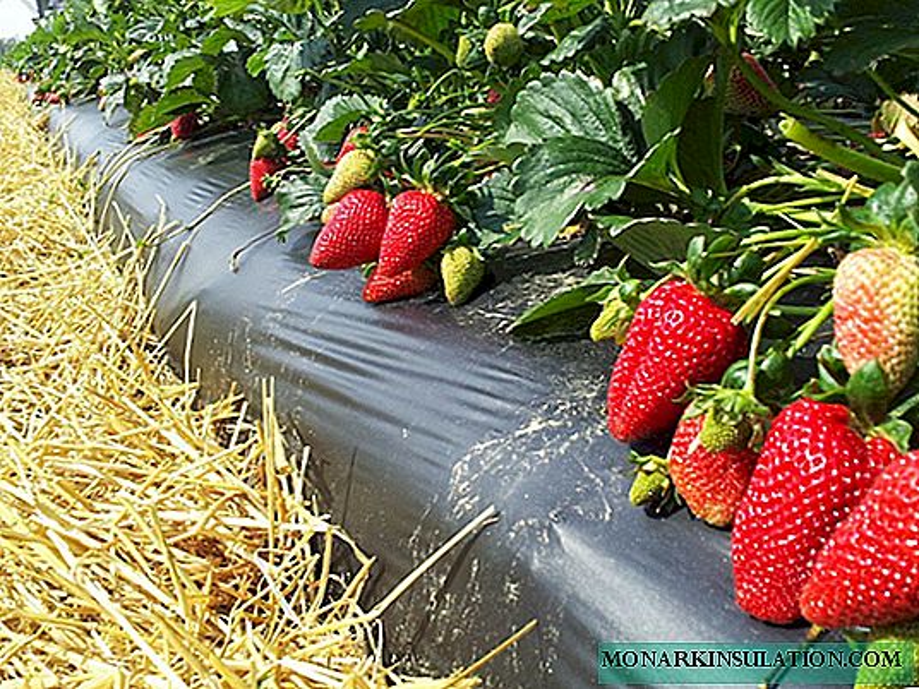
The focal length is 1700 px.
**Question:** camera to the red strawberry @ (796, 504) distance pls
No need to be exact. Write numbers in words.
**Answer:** Four hundred forty-nine millimetres.

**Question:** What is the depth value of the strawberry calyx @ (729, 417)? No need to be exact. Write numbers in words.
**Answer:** Four hundred seventy-one millimetres.

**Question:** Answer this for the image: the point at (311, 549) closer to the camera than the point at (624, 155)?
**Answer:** No.

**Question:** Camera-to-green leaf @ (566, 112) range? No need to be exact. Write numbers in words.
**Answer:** Six hundred fourteen millimetres.

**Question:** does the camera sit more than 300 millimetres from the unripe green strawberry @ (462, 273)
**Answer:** Yes.

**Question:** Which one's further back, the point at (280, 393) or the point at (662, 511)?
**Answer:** The point at (280, 393).

